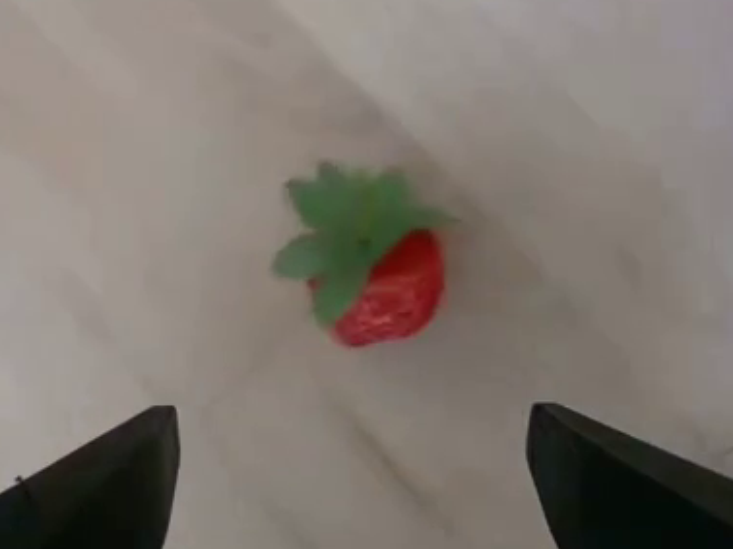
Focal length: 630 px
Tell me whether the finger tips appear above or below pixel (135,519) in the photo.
Above.

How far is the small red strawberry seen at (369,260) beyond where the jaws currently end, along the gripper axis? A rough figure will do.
~0.03 meters.

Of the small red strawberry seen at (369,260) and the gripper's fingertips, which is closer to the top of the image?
The small red strawberry seen at (369,260).

